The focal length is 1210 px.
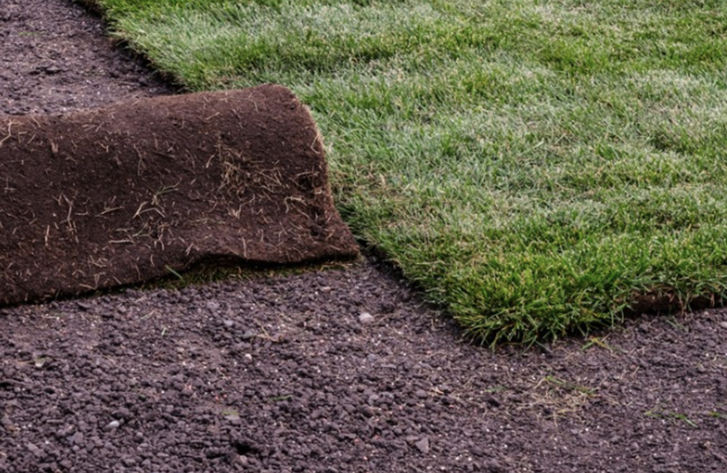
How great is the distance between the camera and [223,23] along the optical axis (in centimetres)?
591

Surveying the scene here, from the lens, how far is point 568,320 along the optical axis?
3.81 m

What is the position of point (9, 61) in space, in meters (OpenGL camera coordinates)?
(-1.64, 0.81, -5.58)

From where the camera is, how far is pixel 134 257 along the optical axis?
12.9 feet

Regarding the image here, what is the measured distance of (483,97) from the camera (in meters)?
5.31

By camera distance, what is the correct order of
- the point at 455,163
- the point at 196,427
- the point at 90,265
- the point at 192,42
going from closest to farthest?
1. the point at 196,427
2. the point at 90,265
3. the point at 455,163
4. the point at 192,42

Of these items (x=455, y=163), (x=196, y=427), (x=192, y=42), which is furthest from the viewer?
(x=192, y=42)

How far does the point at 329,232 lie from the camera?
417 centimetres

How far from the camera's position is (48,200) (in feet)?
12.8

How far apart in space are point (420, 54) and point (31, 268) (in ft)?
8.04

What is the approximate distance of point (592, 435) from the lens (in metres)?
3.38

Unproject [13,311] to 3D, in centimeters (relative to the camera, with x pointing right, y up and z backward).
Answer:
(-110, -23, -375)

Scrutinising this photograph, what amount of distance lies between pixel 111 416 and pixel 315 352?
67 cm

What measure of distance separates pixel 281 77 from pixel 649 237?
1935 mm

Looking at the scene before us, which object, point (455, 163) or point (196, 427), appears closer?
point (196, 427)

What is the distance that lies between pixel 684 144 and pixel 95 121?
2.37 meters

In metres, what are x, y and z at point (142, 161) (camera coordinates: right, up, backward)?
(-0.74, 0.25, -4.05)

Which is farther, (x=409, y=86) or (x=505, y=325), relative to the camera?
(x=409, y=86)

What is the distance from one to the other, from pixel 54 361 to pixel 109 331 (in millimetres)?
224

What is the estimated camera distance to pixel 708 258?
13.4 feet

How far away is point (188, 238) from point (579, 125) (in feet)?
6.12

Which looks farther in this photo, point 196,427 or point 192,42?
point 192,42

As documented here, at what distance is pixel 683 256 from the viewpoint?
4.08 m
